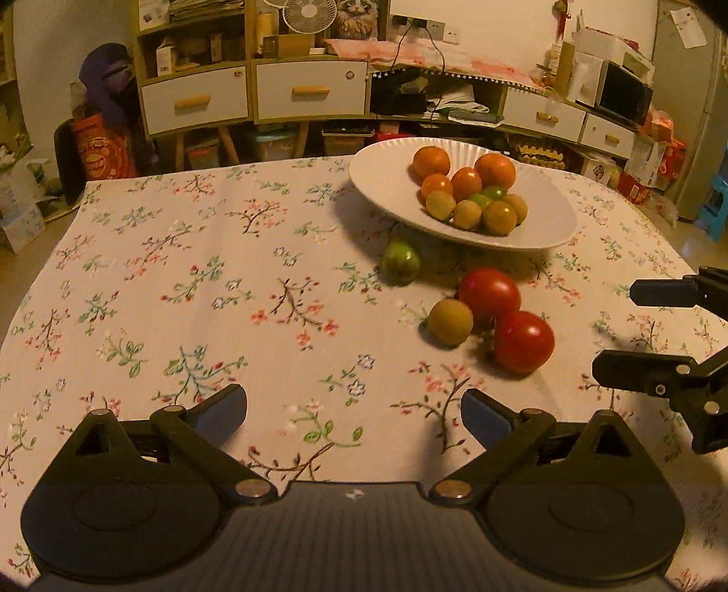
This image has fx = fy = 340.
**Judge whether the white plate at x=387, y=191 lies more than 60 centimetres away from the camera. Yes or no?**
no

**What is the distance between the white plate at x=387, y=191 and the tablecloth at x=182, y=283, measured point to point in cm? Leave out the unit.**
18.4

**Which would the camera see as farther away: the yellow-brown fruit at x=451, y=321 or the green fruit at x=401, y=263?**
green fruit

**Say the depth of the tablecloth at x=182, y=283. Measure in cm. Leave out the unit.**
22.2

**What's the z-distance of the spot at pixel x=386, y=109 from the camera in cm? Leave out the unit.**
101.4

**how far away is the spot at pixel x=386, y=109 from the yellow-brown fruit at x=451, y=321
Measure in cm. Leave out the unit.**
108.4

**If I'm looking through this camera, how far away is the spot at pixel x=528, y=150 in cm? Leave out the unit.**
120.8

